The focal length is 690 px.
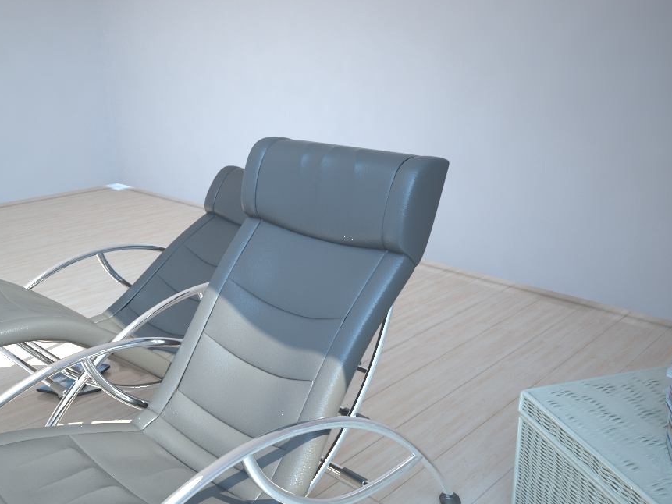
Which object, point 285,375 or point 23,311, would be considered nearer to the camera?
point 285,375

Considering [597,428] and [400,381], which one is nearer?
[597,428]

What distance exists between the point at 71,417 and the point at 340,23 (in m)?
3.37

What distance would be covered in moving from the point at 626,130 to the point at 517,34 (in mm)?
876

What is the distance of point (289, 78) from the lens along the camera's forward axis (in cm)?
554

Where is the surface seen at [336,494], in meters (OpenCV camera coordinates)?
(0.00, 0.88, 2.52)

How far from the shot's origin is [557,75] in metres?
4.05

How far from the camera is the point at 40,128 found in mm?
6962

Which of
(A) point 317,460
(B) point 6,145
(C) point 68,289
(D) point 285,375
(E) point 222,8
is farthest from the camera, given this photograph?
(B) point 6,145

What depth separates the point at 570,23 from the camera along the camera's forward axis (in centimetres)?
393

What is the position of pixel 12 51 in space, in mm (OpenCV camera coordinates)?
(-3116, -1938, 6609)

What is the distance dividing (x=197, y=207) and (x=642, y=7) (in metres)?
4.37

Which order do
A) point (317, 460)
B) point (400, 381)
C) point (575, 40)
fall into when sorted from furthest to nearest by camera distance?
point (575, 40), point (400, 381), point (317, 460)

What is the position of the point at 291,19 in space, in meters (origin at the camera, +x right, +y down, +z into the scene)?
(-0.35, -1.82, 5.38)

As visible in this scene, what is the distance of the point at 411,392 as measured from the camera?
3234mm

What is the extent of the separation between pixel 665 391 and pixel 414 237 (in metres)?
0.85

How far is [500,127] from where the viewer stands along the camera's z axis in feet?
14.3

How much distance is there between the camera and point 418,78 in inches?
185

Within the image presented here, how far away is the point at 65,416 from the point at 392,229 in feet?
6.19

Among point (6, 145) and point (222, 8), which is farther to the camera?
point (6, 145)

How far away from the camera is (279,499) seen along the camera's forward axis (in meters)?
1.75

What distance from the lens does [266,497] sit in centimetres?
186

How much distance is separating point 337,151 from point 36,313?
1.17 meters
